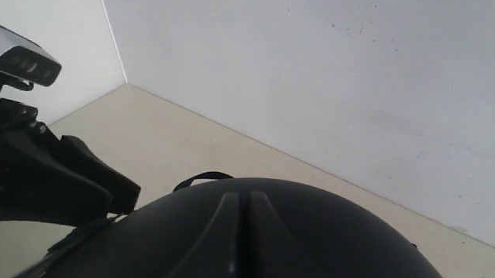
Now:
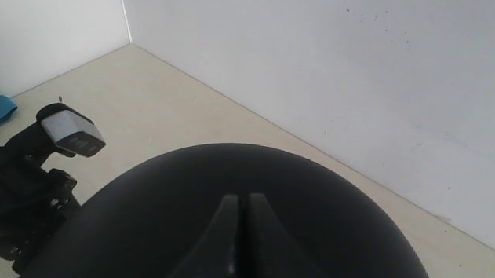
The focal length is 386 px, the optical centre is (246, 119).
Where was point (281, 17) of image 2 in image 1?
[269, 40]
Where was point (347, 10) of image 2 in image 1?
[333, 25]
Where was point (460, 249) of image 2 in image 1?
[480, 260]
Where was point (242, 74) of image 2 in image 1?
[238, 102]
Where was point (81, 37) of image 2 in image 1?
[77, 81]
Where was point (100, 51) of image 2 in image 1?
[96, 94]
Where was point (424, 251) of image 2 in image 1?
[442, 266]
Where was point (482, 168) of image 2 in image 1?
[490, 171]
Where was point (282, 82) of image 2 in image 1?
[277, 104]
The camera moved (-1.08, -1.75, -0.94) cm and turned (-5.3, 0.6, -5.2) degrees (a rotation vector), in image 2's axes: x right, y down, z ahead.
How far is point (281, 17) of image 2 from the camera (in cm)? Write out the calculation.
Match in image 1: (269, 40)
Lens distortion: small
Without the rotation = (269, 40) rotated by (5.3, -0.6, 5.2) degrees = (274, 4)
Shift in y = 4 - 17 = -13 px
Pixels from centre = 4 - 119 = -115 px
Depth = (focal length · move down - pixels from centre · move ahead) / shift = (386 · (-1.75) - (-115) · (-0.94)) / (-13) = (-675.5 - 108.1) / (-13) = -783.6 / (-13) = 60.3 cm
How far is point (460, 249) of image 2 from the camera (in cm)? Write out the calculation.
Match in image 1: (480, 260)
Lens distortion: small
Without the rotation = (480, 260) rotated by (5.3, -0.6, 5.2) degrees = (456, 240)
Shift in y = 240 - 249 = -9 px, too small to triangulate
Depth ≈ 57.7 cm
